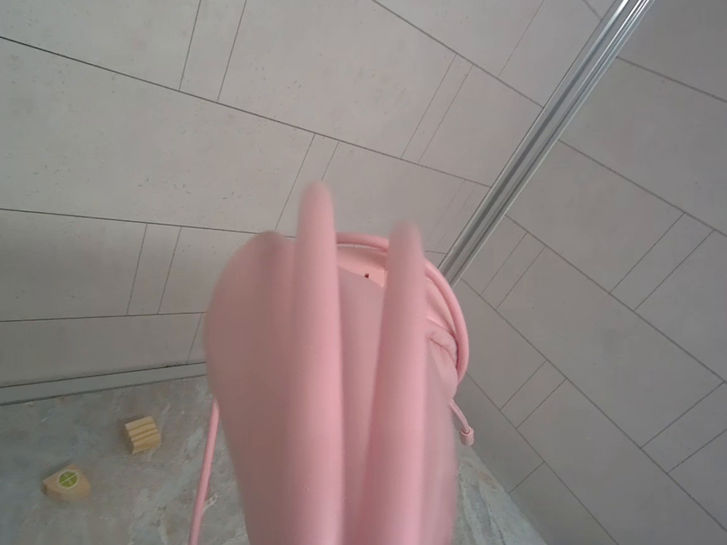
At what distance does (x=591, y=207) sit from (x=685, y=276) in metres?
0.146

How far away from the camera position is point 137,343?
0.504 metres

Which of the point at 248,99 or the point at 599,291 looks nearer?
the point at 248,99

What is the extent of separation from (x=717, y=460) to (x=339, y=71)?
25.29 inches

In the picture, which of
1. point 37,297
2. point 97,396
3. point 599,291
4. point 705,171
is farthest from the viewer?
point 599,291

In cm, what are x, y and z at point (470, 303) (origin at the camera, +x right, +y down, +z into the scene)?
(19.2, 5.9, 81.6)

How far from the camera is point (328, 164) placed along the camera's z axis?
52.1 cm

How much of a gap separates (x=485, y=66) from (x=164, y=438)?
586mm

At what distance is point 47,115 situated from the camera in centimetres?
31.4

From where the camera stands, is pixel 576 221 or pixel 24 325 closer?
pixel 24 325

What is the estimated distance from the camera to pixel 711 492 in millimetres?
585

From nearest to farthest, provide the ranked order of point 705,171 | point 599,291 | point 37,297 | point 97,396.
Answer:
point 37,297
point 97,396
point 705,171
point 599,291

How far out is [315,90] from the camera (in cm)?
44.9

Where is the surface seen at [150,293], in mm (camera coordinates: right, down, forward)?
(-256, 25, 474)

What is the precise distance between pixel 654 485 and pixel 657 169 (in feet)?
1.327

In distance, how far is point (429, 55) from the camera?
1.674ft

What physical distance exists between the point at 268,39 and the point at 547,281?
0.555m

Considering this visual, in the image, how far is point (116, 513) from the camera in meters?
0.372

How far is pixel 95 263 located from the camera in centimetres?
41.1

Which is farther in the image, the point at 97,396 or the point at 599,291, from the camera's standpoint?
the point at 599,291

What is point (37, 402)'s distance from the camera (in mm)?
408

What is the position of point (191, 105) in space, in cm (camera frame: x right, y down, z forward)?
(-16.3, -14.4, 38.0)

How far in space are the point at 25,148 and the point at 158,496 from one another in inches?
13.00
